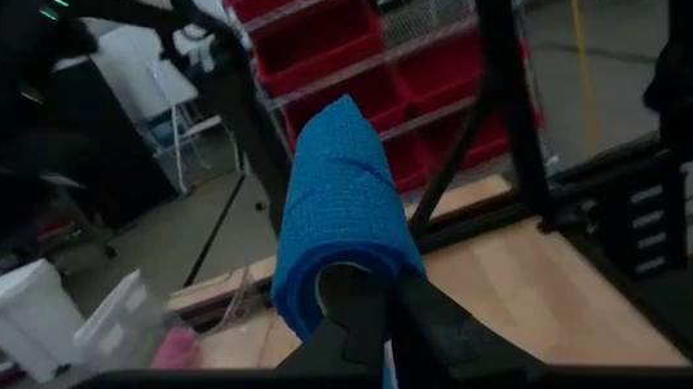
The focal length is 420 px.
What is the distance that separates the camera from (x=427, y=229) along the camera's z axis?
703 mm

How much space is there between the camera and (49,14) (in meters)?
0.277

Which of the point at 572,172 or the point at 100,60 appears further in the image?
the point at 100,60

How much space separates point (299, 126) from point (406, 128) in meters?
0.507

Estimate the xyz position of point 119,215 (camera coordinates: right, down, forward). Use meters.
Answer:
(-2.378, 0.219, 4.380)

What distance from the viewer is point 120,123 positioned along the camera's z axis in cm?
442.9

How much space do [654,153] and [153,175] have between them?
4.801m

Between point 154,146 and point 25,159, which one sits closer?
point 25,159

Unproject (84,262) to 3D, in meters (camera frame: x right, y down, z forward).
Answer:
(-2.484, 0.651, 3.940)

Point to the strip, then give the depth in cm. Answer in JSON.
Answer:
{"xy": [341, 181], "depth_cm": 12.0}

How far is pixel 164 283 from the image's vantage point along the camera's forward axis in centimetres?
287.1

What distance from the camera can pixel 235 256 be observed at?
9.509ft

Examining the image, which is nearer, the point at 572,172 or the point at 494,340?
the point at 494,340

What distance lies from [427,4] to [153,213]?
3746 millimetres

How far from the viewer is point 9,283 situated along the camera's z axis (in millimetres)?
2184

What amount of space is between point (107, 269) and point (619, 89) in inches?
167.48

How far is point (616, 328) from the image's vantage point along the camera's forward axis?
1.399 ft

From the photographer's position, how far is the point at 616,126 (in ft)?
8.183
